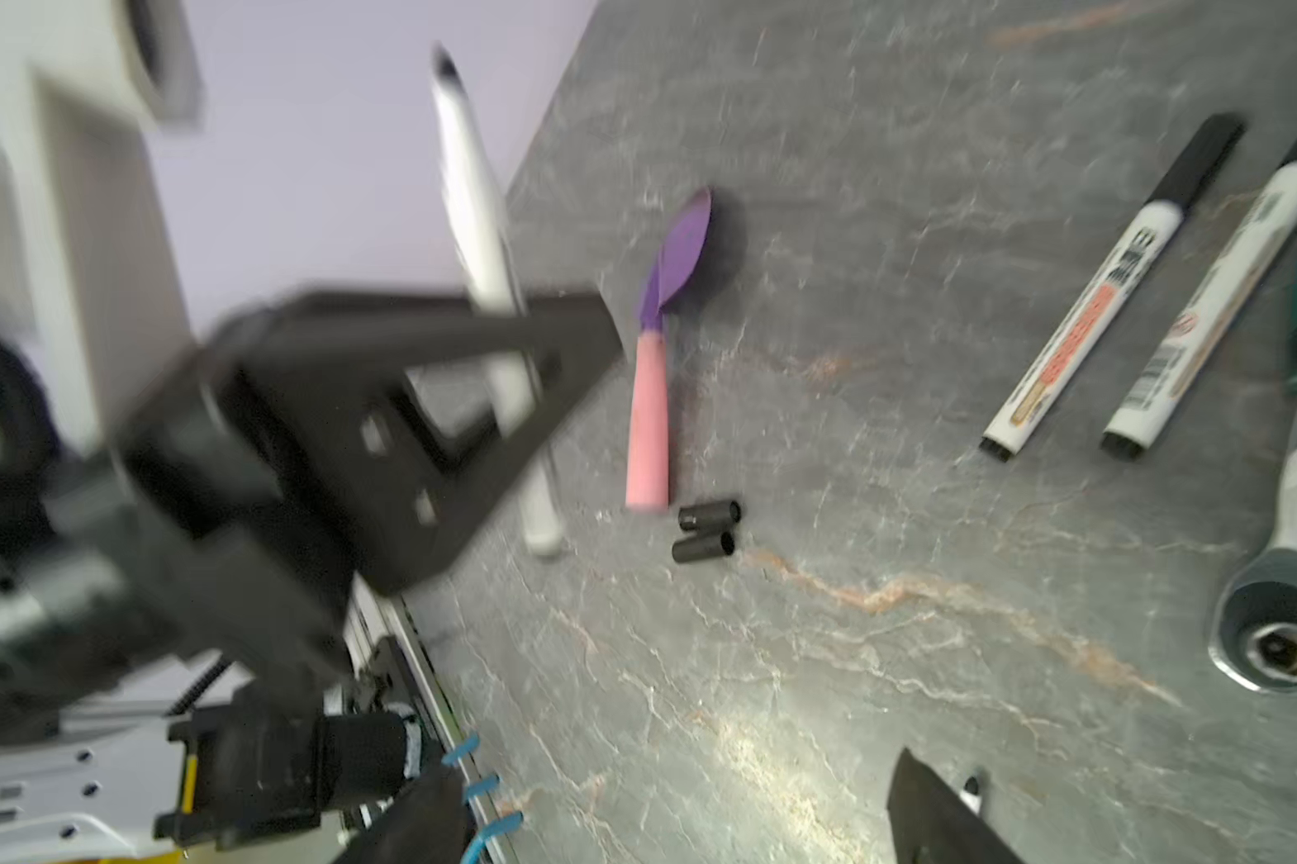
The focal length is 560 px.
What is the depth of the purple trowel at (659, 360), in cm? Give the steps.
Physical size ≈ 18.6 cm
Endpoints: (638, 509), (682, 209)
Size in pixels = √((682 − 638)² + (509 − 209)²) = 303 px
Distance = focal length × physical size / size in pixels = 560 × 18.6 / 303 = 34.4 cm
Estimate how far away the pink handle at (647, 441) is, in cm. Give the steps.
Physical size ≈ 10.3 cm
Endpoints: (647, 331), (647, 510)
Size in pixels = 510 − 331 = 179 px
Distance = focal length × physical size / size in pixels = 560 × 10.3 / 179 = 32.2 cm
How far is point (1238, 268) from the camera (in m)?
0.189
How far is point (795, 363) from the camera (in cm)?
29.9
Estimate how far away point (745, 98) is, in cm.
36.4
